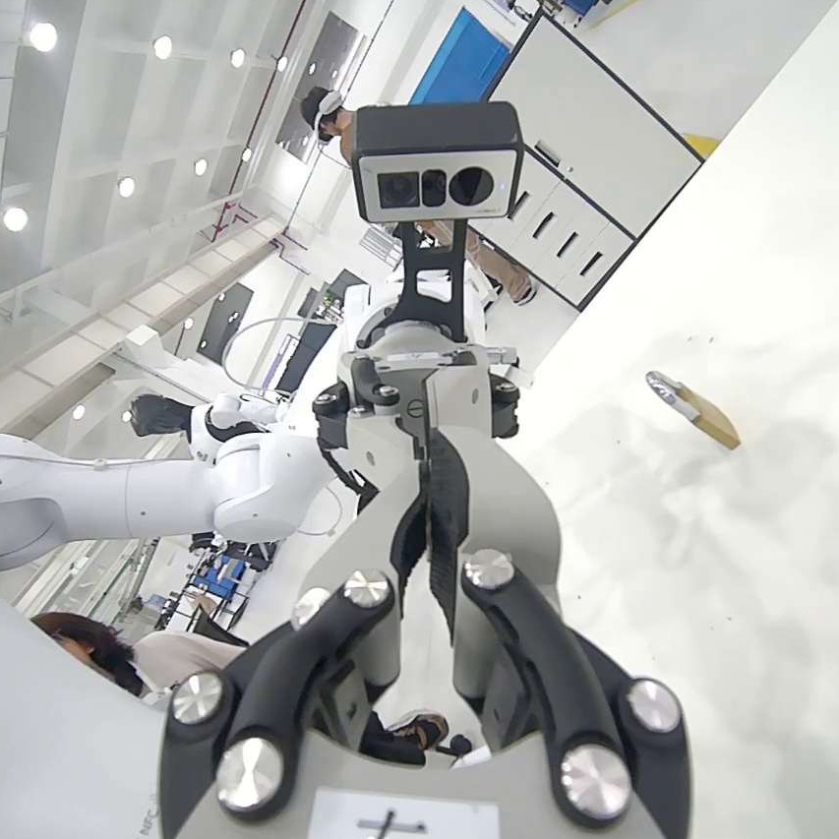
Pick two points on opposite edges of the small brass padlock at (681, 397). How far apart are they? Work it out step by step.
Physical size ≈ 6.9 cm
Edges: (648, 371), (740, 443)
Size in pixels = sqrt((740 - 648)^2 + (443 - 371)^2) = 117 px
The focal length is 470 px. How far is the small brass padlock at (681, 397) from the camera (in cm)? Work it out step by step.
Depth = focal length * physical size / size in pixels = 470 * 6.9 / 117 = 27.7 cm
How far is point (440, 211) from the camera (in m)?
0.203
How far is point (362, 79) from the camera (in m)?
5.561
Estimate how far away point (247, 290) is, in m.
6.201
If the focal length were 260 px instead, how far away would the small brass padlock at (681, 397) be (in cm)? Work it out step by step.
Depth = focal length * physical size / size in pixels = 260 * 6.9 / 117 = 15.3 cm
